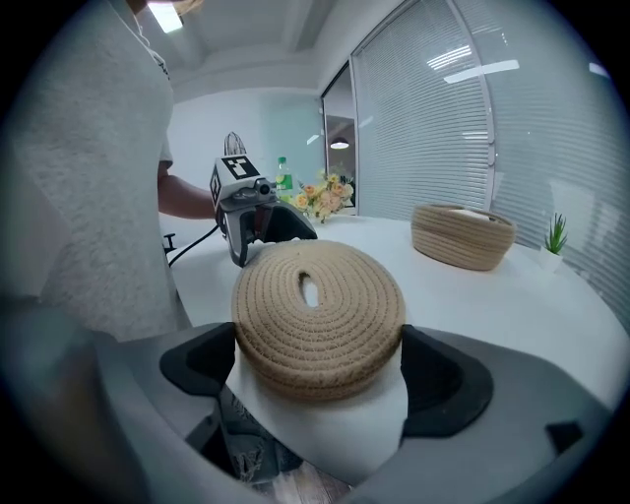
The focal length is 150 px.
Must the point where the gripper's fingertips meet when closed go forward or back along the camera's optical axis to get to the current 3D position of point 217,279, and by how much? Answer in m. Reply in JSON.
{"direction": "forward", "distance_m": 0.099}

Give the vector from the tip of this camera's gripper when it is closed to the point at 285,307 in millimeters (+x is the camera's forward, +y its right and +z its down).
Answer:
(6, -18, -12)

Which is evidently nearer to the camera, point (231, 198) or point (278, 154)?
point (231, 198)

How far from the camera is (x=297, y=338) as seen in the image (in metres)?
0.10

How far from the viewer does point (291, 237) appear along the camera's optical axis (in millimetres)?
278

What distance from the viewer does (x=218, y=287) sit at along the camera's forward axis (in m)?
0.18

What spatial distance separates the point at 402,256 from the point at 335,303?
18.7 centimetres

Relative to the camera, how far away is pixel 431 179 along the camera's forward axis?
66.3cm

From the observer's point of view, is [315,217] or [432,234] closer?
[432,234]

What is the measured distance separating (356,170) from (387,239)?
4.087ft

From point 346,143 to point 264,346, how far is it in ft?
7.99

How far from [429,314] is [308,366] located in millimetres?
124

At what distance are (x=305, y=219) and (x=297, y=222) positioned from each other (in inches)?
0.75

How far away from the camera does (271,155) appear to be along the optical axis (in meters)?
1.68

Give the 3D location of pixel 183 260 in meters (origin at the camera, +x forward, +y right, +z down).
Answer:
(0.277, -0.310, 0.012)

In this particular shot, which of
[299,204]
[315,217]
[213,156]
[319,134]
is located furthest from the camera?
[319,134]

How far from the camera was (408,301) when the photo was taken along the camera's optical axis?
5.54 inches

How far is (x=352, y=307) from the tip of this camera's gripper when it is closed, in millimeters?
37

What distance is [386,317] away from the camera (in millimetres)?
102

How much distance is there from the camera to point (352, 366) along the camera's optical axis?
7.7 cm

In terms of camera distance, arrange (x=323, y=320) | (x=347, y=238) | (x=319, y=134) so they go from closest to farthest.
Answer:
(x=323, y=320) < (x=347, y=238) < (x=319, y=134)

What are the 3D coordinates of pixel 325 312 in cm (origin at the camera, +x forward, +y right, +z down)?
(10.9, 0.6, 4.3)

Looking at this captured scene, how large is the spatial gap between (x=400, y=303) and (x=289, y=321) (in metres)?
0.09

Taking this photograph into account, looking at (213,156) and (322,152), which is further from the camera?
(322,152)

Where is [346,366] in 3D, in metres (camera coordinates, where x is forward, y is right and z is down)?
(0.077, 0.018, 0.067)

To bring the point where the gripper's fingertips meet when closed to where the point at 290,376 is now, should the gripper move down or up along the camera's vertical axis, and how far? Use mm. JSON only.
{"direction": "down", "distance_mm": 21}

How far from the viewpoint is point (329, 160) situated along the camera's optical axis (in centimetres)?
189.6
